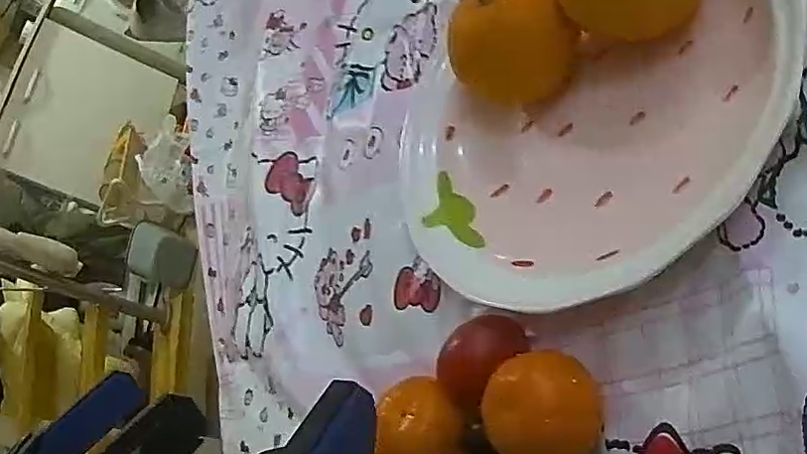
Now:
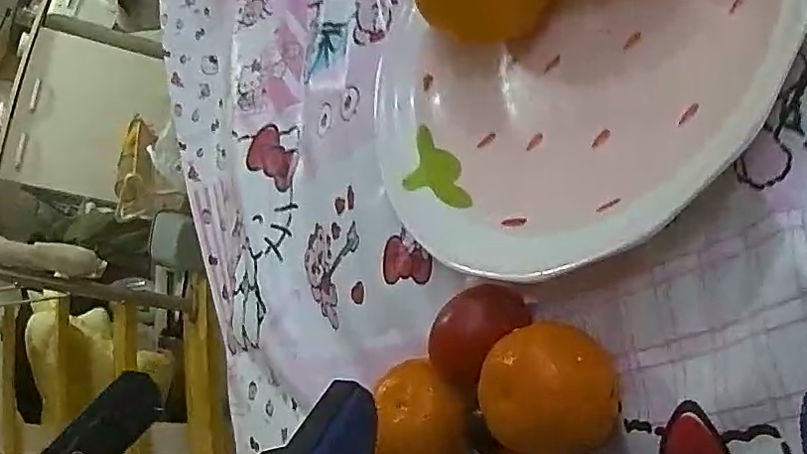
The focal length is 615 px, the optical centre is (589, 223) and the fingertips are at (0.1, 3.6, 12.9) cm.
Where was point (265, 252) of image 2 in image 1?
[276, 270]
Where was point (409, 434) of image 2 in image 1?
[412, 440]
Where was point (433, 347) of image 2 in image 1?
[441, 366]
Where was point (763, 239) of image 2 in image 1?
[736, 292]
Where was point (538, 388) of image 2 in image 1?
[539, 403]
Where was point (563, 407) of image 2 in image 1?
[559, 420]
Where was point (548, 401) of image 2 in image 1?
[547, 415]
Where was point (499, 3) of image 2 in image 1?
[527, 73]
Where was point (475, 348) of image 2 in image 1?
[481, 368]
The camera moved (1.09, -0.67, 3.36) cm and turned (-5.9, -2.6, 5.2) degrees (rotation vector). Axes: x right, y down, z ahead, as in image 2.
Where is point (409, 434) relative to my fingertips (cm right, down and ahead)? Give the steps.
Match in image 1: (412, 440)
Lens distortion: noticeable, but triangulation still works here
With the camera's turn undone = (412, 440) rotated by (5.9, 2.6, -5.2) degrees = (463, 382)
Parallax in x = 463 − 409 = 54 px
Pixels from centre = 463 − 589 = -126 px
Depth = (focal length × move right − pixels from centre × move ahead) / parallax = (615 × 1.09 − (-126) × 3.36) / 54 = (670.35 − (-423.36)) / 54 = 1093.71 / 54 = 20.3 cm
Right of the camera ≈ -6.4 cm
Down from the camera ≈ 7.5 cm
Offset = (right, down, depth) − fingertips = (-6.4, 7.5, 20.3) − (0.1, 3.6, 12.9) = (-6.5, 3.9, 7.4) cm
If I closed now, would that point be between the fingertips? no
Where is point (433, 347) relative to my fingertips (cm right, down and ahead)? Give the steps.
Match in image 1: (441, 366)
Lens distortion: small
With the camera's turn undone = (441, 366) rotated by (5.9, 2.6, -5.2) degrees = (483, 311)
Parallax in x = 483 − 433 = 50 px
Pixels from centre = 483 − 589 = -106 px
Depth = (focal length × move right − pixels from centre × move ahead) / parallax = (615 × 1.09 − (-106) × 3.36) / 50 = (670.35 − (-356.16)) / 50 = 1026.51 / 50 = 20.5 cm
Right of the camera ≈ -5.4 cm
Down from the camera ≈ 4.3 cm
Offset = (right, down, depth) − fingertips = (-5.4, 4.3, 20.5) − (0.1, 3.6, 12.9) = (-5.5, 0.7, 7.6) cm
If I closed now, would that point be between the fingertips? no
